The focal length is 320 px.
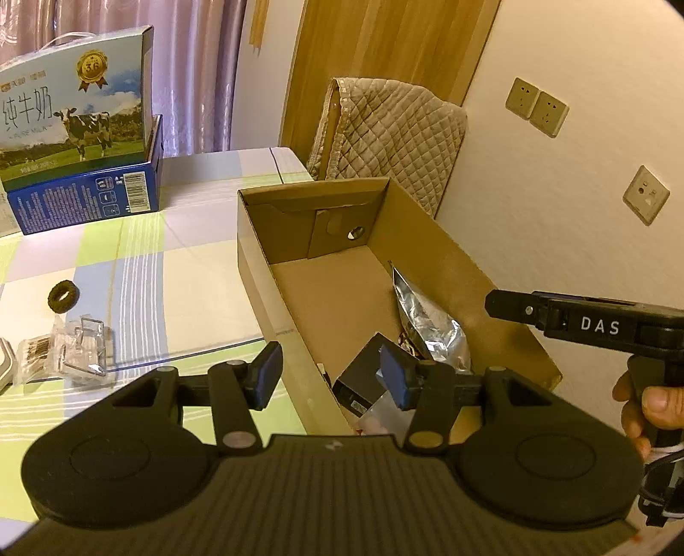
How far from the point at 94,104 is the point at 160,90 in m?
1.05

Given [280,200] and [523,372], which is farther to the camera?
[280,200]

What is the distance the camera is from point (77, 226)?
0.40 m

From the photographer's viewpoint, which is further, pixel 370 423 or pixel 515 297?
pixel 370 423

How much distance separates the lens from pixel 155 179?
1.409ft

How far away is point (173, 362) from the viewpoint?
31.3 centimetres

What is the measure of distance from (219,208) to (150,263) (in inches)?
6.23

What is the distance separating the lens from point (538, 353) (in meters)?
0.27

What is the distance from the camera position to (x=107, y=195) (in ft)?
1.31

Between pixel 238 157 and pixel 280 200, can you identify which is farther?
pixel 238 157

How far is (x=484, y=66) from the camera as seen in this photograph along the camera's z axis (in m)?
0.66

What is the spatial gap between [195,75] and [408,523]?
148.8cm

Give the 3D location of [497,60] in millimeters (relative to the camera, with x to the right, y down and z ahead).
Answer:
(431, -551, 621)

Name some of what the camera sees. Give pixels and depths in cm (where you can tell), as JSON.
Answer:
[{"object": "cardboard box", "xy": [257, 274]}, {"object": "black box", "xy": [364, 381], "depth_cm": 29.8}, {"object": "dark ring", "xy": [63, 294]}, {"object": "silver bag", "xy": [421, 317], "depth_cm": 35.4}]

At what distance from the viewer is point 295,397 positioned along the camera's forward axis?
294mm

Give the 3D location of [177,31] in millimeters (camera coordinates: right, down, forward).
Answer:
(-635, -977, 906)

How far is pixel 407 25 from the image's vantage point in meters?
0.55
